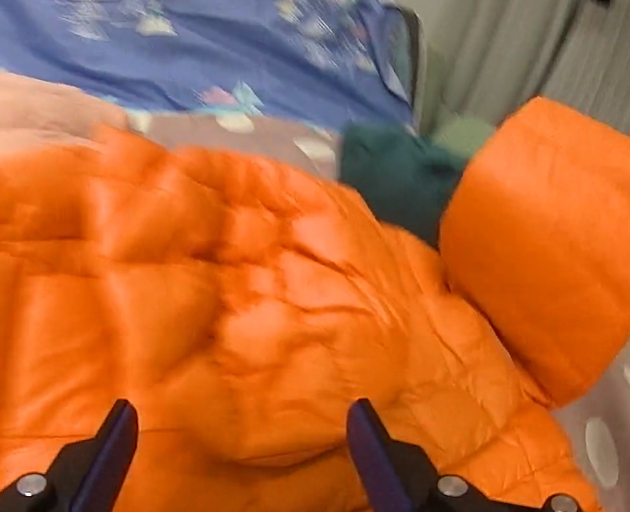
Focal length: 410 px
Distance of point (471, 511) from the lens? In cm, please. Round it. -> 7 centimetres
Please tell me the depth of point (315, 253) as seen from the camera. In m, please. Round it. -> 0.26 metres
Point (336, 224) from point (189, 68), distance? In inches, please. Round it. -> 30 inches
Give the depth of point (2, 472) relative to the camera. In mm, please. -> 115 millimetres
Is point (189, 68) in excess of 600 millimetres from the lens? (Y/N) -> Y
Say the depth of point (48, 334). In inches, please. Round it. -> 6 inches
